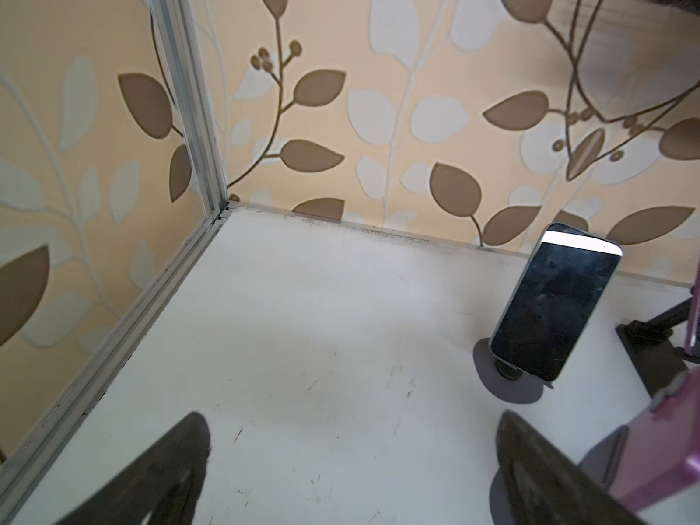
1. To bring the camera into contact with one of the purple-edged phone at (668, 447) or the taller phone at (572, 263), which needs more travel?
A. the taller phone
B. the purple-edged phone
A
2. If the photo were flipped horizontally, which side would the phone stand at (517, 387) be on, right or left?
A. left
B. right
A
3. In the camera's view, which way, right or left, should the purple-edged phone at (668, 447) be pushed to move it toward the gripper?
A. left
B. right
A
